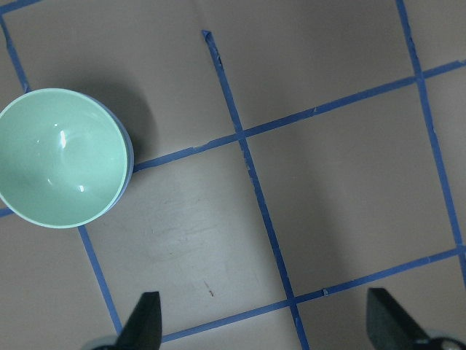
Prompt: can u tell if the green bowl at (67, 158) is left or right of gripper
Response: left

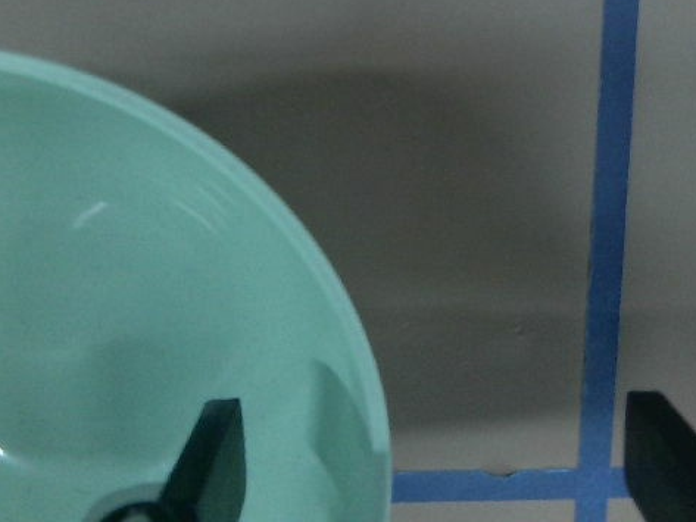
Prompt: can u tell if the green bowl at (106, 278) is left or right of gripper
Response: left

